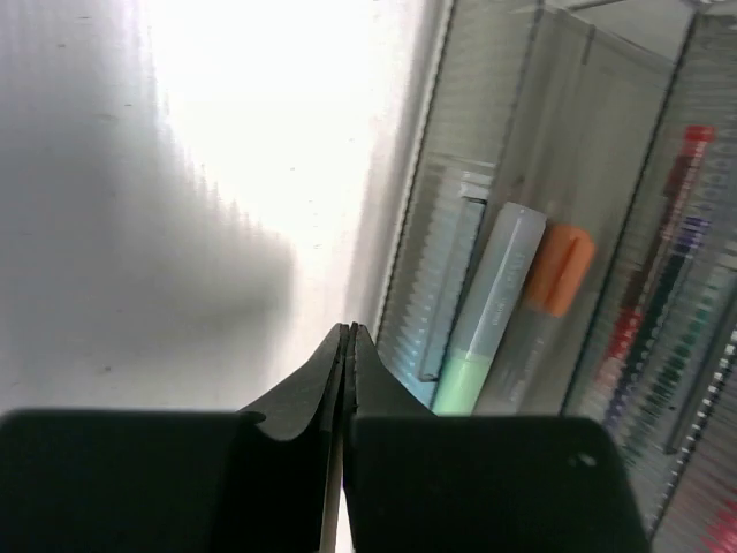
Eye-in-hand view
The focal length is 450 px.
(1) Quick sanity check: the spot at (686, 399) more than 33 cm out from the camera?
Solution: No.
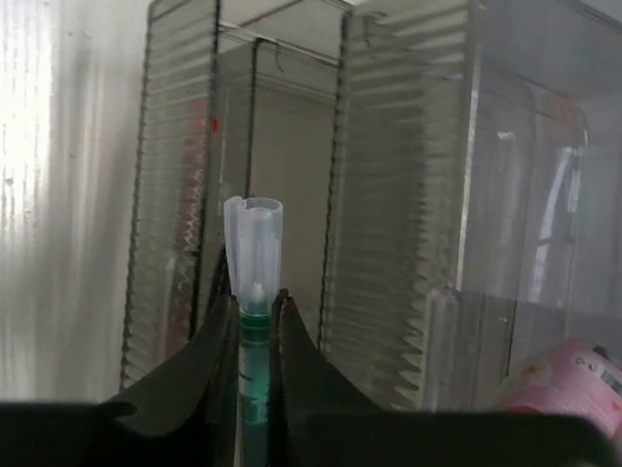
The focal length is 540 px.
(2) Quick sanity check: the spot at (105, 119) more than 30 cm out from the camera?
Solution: No.
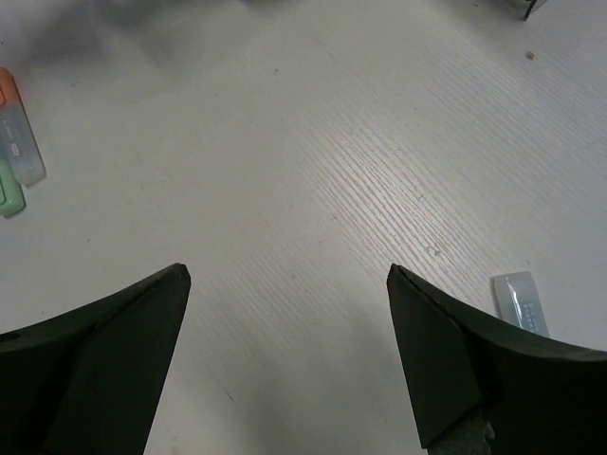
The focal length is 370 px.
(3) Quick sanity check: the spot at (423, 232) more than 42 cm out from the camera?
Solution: No.
